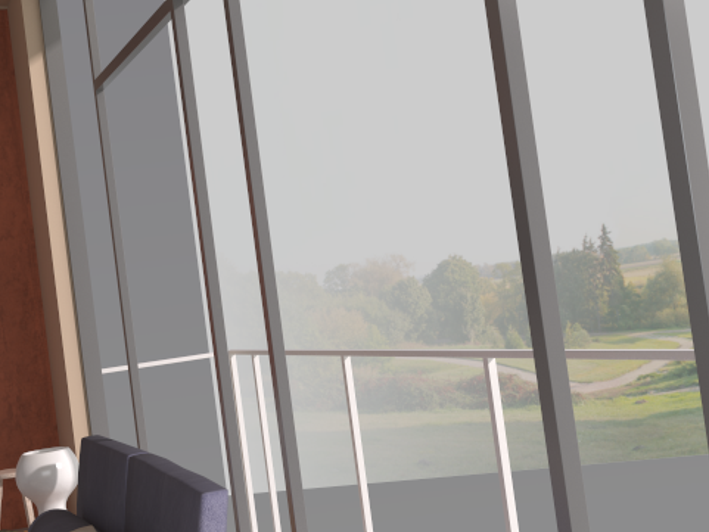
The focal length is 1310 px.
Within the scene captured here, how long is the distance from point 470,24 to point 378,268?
4753mm

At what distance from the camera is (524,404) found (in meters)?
23.2

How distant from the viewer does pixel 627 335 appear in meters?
22.6

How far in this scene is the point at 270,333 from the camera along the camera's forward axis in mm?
3856

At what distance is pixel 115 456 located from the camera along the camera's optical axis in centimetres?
390

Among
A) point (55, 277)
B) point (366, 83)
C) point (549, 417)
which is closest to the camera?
point (549, 417)

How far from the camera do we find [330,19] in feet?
79.3

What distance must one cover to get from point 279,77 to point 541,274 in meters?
22.6

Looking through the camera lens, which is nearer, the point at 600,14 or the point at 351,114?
the point at 600,14

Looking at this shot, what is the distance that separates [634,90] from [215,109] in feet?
26.0

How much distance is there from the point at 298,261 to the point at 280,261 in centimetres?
35

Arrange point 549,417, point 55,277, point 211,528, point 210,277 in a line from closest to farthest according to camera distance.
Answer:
1. point 549,417
2. point 211,528
3. point 210,277
4. point 55,277

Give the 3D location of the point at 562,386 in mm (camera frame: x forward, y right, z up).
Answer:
(2245, 357, -207)

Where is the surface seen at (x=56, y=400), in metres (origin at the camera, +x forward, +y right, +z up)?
(7.24, -1.63, -0.73)

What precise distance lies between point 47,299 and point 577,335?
16.7 m

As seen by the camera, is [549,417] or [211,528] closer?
[549,417]

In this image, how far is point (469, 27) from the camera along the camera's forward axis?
2333 cm

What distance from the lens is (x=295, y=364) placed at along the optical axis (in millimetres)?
24579

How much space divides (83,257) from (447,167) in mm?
17067

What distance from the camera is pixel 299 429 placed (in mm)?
24588

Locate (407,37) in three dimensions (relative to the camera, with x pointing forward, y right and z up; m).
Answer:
(23.69, 0.97, 4.17)

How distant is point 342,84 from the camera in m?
24.1

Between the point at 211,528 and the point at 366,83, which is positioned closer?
the point at 211,528
